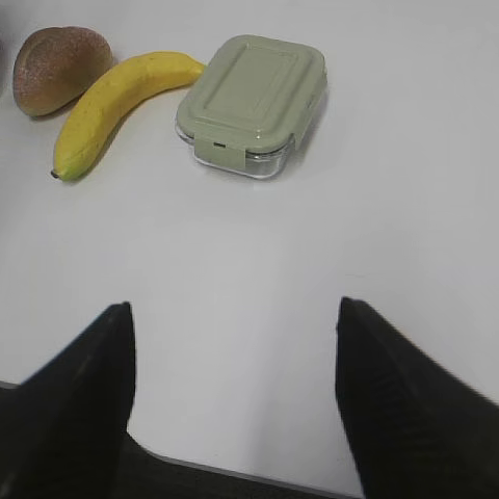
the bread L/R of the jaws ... left
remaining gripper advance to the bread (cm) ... 41.1
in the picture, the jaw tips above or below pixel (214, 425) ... above
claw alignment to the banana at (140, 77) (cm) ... left 8.4, up 0.2
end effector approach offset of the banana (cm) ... 42.3
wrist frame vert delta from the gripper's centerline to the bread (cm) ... up 1.8
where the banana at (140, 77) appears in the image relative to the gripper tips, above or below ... above
